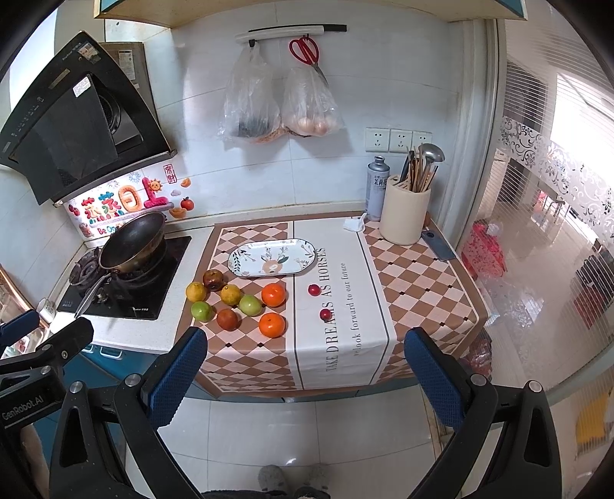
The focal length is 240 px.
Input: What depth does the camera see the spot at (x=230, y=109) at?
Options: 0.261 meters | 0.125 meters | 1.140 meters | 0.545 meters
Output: 0.545 meters
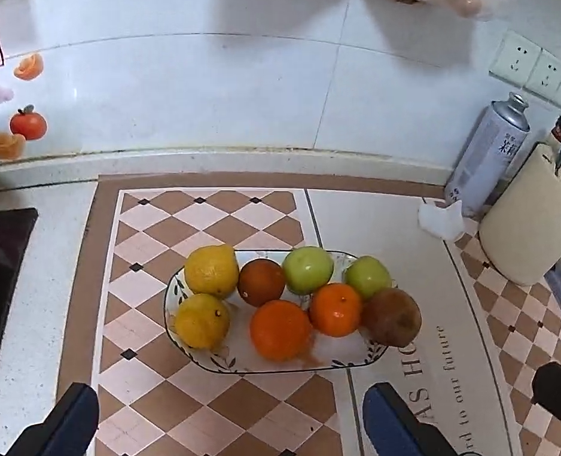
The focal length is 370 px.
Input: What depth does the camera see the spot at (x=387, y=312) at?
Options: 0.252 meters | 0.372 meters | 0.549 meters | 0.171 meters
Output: 0.372 meters
